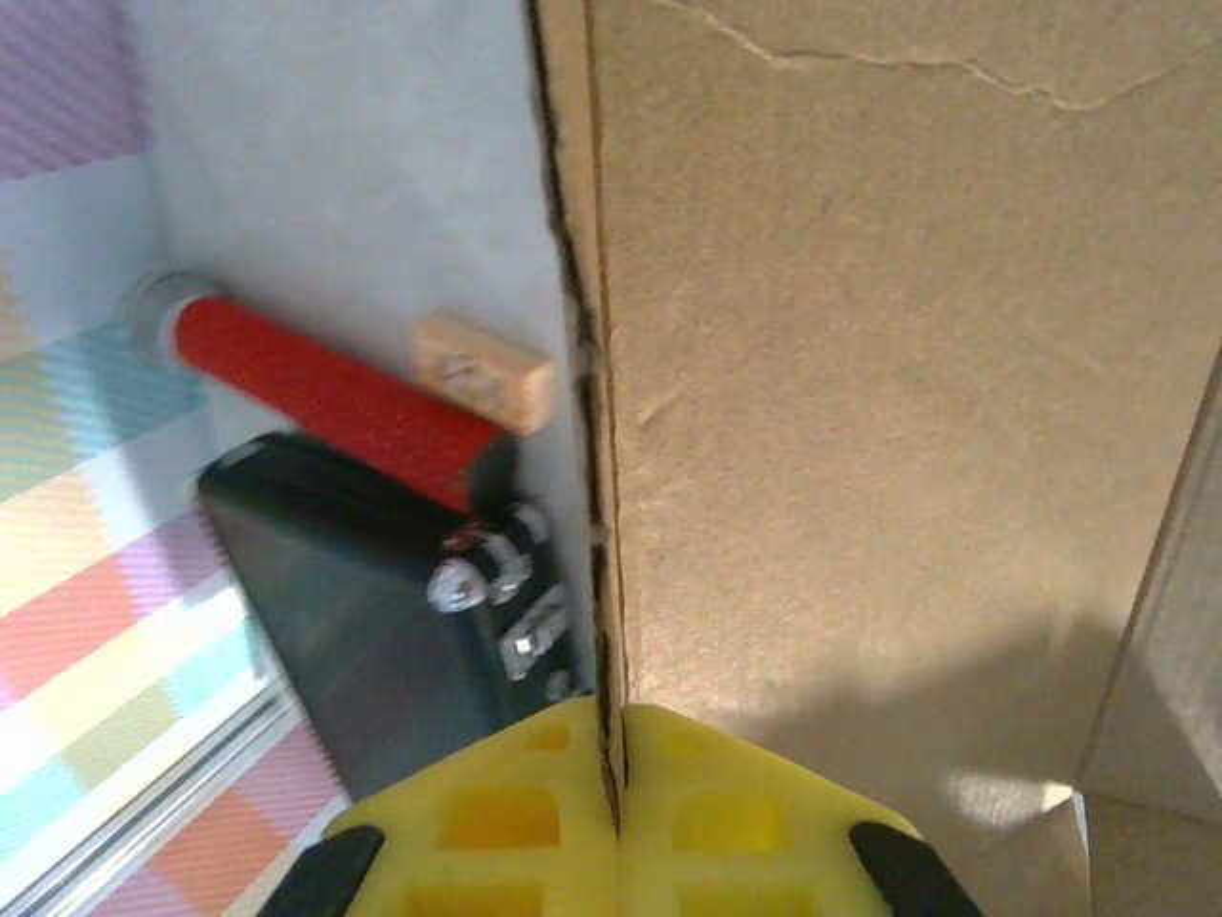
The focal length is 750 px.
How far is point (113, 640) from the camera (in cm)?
55.0
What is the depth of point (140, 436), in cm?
46.4
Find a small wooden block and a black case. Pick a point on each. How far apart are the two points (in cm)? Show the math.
Small wooden block: pixel (472, 367), depth ≈ 29.7 cm
Black case: pixel (333, 549), depth ≈ 33.2 cm
Gap in the image plane ≈ 10.2 cm
Depth gap = 33.2 − 29.7 = 3.5 cm
Straight-line distance = √(gap in the image plane² + depth gap²) = √(10.2² + 3.5²) = 10.8 cm
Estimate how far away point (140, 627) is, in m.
0.567
